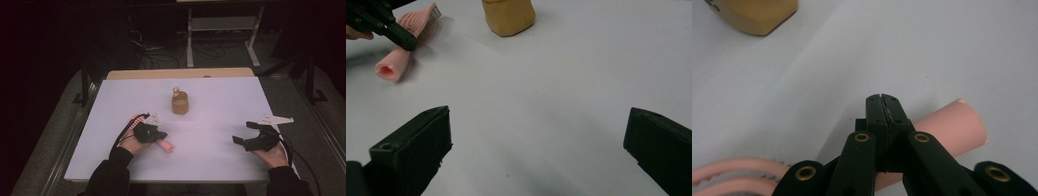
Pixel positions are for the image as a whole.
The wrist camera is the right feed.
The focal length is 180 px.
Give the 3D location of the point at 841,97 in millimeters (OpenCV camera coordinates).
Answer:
(-19, 0, 145)

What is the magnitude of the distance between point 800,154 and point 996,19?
0.228 metres

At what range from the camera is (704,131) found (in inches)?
5.17

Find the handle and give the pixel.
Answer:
(953, 127)

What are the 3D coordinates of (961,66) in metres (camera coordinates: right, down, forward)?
(0.087, -0.029, 0.160)

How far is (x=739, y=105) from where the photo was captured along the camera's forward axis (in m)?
0.140

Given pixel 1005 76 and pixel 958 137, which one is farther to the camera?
pixel 1005 76

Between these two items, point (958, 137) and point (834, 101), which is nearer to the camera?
point (958, 137)

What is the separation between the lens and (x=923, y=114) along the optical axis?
0.141 metres

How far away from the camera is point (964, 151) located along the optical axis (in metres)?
0.109

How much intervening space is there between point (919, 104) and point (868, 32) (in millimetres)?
83

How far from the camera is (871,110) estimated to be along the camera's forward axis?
8.7 cm

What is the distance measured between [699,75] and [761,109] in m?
0.065

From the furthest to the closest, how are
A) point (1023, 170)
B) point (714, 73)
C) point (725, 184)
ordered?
point (714, 73)
point (1023, 170)
point (725, 184)

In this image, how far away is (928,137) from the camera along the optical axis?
0.234 feet

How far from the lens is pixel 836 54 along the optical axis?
16.0cm

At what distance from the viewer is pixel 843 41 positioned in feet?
0.545

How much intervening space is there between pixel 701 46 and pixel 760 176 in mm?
140
